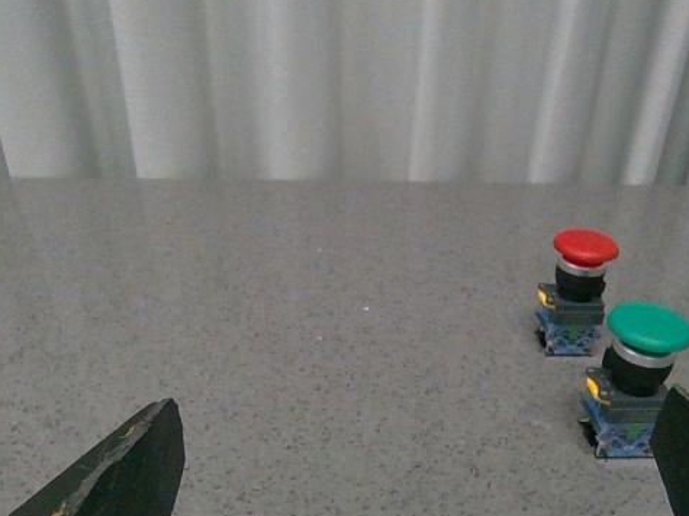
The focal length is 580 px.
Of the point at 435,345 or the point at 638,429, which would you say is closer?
the point at 638,429

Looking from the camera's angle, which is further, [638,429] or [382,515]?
[638,429]

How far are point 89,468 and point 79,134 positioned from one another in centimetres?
69.4

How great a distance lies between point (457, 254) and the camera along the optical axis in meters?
0.508

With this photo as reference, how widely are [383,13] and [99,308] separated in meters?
0.412

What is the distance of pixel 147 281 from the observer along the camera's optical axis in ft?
1.523

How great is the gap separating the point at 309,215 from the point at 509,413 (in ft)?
1.083

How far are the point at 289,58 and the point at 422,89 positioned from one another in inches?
5.74

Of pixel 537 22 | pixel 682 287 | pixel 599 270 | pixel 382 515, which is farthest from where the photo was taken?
pixel 537 22

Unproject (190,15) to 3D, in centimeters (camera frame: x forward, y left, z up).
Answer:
(62.6, 16.2, 25.5)

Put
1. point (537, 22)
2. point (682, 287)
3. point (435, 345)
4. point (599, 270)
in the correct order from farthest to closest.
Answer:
point (537, 22) > point (682, 287) > point (435, 345) > point (599, 270)

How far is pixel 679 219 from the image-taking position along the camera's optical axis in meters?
0.584

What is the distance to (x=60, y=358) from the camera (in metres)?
0.371

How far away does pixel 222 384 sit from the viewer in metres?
0.346

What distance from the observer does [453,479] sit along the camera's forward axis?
27.7 cm

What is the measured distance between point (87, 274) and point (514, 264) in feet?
1.159

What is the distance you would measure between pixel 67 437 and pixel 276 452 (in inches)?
4.48

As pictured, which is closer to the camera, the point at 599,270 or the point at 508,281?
the point at 599,270

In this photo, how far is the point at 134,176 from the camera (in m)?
0.699

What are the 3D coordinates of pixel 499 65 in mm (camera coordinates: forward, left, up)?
(641, -170, 210)

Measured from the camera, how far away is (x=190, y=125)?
26.40 inches

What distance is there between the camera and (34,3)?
24.42 inches

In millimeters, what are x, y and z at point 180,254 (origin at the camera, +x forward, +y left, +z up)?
(511, 143, 3)
